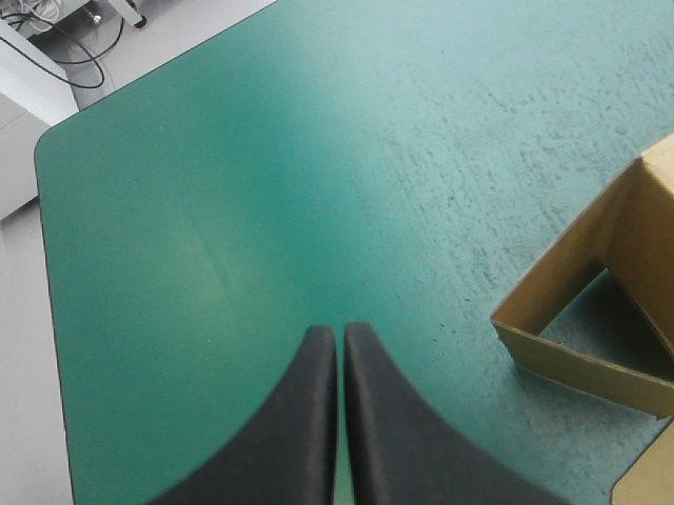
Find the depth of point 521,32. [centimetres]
Approx. 49.2 cm.
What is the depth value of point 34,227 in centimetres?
Approx. 161.3 cm.
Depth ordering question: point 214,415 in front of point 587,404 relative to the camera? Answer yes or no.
No.
